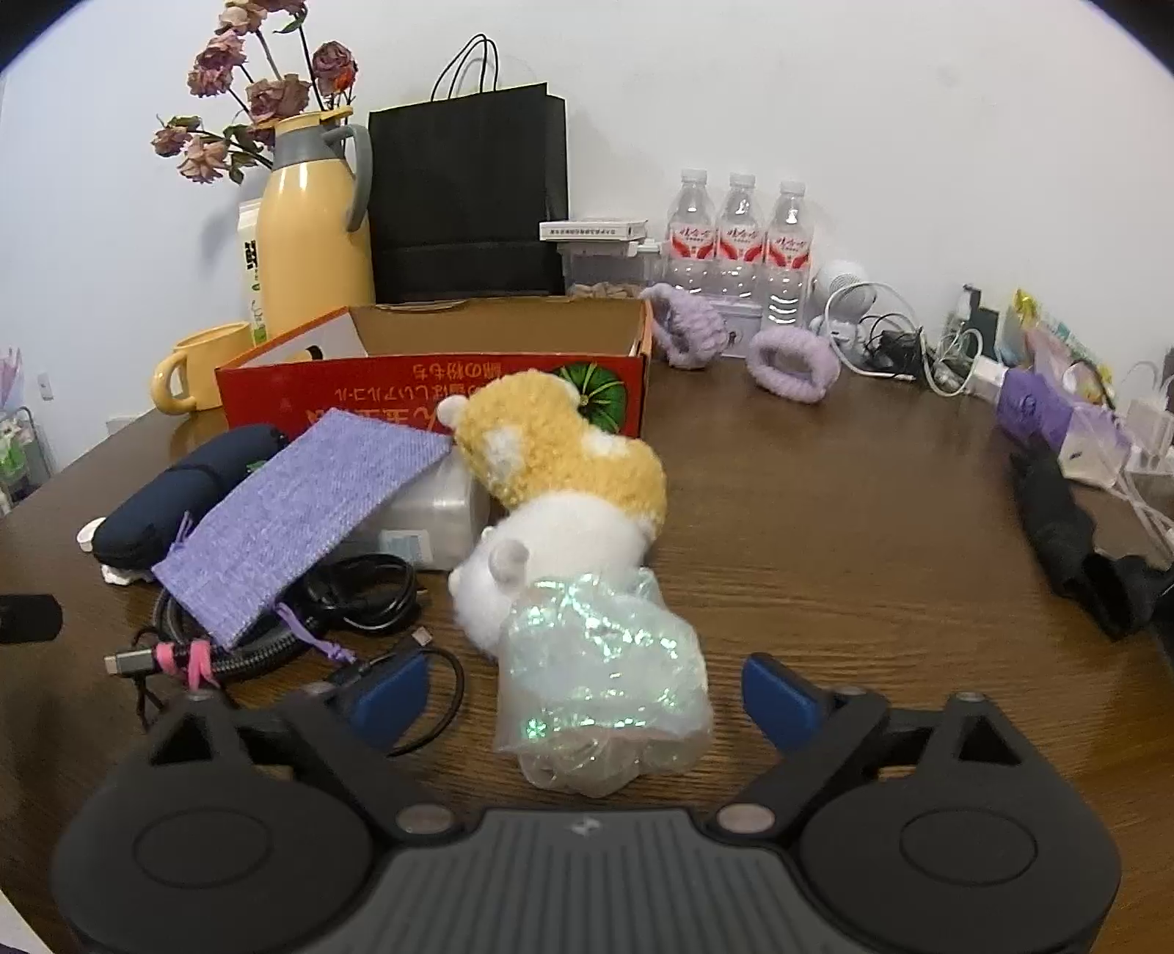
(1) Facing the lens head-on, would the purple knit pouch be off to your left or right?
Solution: Right.
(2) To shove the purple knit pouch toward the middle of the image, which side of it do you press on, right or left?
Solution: Left.
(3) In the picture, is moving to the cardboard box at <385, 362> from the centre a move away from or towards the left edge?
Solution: Towards.
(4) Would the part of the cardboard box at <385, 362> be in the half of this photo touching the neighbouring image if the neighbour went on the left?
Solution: Yes.
